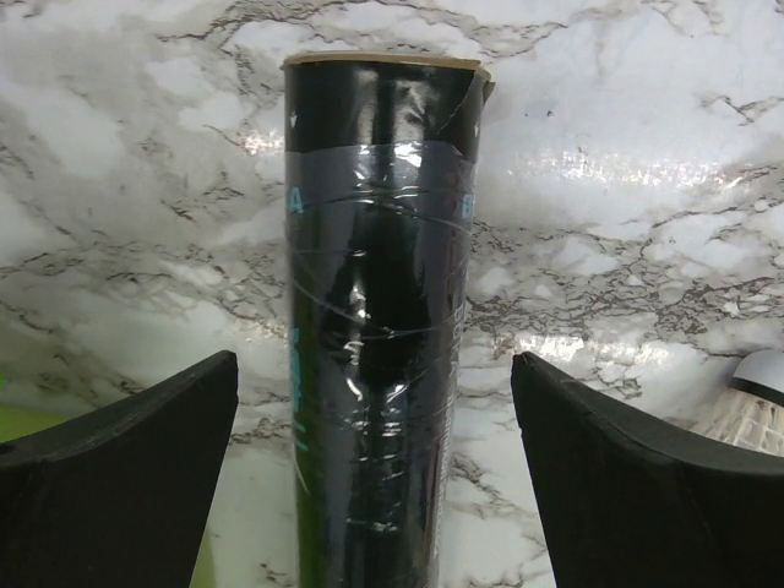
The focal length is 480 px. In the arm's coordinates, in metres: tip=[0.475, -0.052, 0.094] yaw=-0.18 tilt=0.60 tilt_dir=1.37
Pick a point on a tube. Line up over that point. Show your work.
Tube: at (381, 308)
Going straight down, the gripper lands at: (375, 348)
Offset right in the picture ≈ 0.003 m
Offset up in the picture ≈ 0.014 m
Picture right, in the arm's axes = (cos(yaw), sin(yaw)) = (cos(-0.18), sin(-0.18)) = (0.984, -0.179)
Picture up, in the arm's axes = (-sin(yaw), cos(yaw)) = (0.179, 0.984)
Move = offset right · picture right + offset up · picture up = 0.003 · (0.984, -0.179) + 0.014 · (0.179, 0.984) = (0.005, 0.013) m
Goal = tip + move = (0.475, -0.052) + (0.005, 0.013) = (0.480, -0.039) m
Length of the move = √(0.005² + 0.013²) = 0.014 m
Lined up before the move (within 0.02 m)? 0.014 < 0.02, so yes
